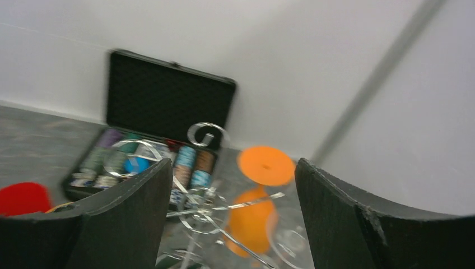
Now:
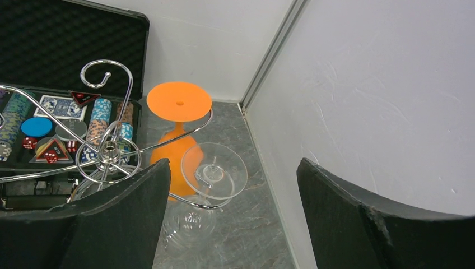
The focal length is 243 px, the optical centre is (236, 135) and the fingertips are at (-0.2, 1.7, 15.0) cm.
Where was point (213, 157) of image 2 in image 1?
[295, 224]
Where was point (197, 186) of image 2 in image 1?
[277, 248]
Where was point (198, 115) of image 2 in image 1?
[282, 181]
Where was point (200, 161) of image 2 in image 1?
[277, 223]
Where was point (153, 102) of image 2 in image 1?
[244, 164]
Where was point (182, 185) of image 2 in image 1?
[256, 242]
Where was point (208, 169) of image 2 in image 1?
[289, 235]
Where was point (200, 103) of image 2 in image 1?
[284, 170]
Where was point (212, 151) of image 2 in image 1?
[292, 217]
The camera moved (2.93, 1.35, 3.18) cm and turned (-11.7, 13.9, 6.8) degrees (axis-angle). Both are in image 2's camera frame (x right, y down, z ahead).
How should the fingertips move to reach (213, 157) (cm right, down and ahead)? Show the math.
In image 1: (295, 224)
Lens distortion: small
Without the rotation = (295, 224) rotated by (11.7, -13.9, -6.8) degrees = (240, 165)
Shift in x = 240 - 213 = 27 px
Pixels from centre = 240 - 236 = 4 px
Depth = (focal length × move right - pixels from centre × move ahead) / shift = (243 × 2.93 - 4 × 3.18) / 27 = (711.99 - 12.72) / 27 = 699.27 / 27 = 25.9 cm
Right of the camera = (x - centre x) × depth / focal length = (213 - 236) × 25.9 / 243 = -2.5 cm
Down from the camera = (y - centre y) × depth / focal length = (157 - 135) × 25.9 / 243 = 2.3 cm
Offset = (right, down, depth) - fingertips = (-2.5, 2.3, 25.9) - (-0.2, 1.7, 15.0) = (-2.3, 0.6, 10.9) cm
If I closed now, would that point be between the fingertips? no
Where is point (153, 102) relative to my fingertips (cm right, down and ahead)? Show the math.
In image 1: (244, 164)
Lens distortion: small
Without the rotation = (244, 164) rotated by (11.7, -13.9, -6.8) degrees = (185, 117)
Shift in x = 185 - 153 = 32 px
Pixels from centre = 185 - 236 = -51 px
Depth = (focal length × move right - pixels from centre × move ahead) / shift = (243 × 2.93 - (-51) × 3.18) / 32 = (711.99 - (-162.18)) / 32 = 874.17 / 32 = 27.3 cm
Right of the camera = (x - centre x) × depth / focal length = (153 - 236) × 27.3 / 243 = -9.3 cm
Down from the camera = (y - centre y) × depth / focal length = (102 - 135) × 27.3 / 243 = -3.7 cm
Offset = (right, down, depth) - fingertips = (-9.3, -3.7, 27.3) - (-0.2, 1.7, 15.0) = (-9.1, -5.4, 12.3) cm
If I closed now, would that point be between the fingertips? no
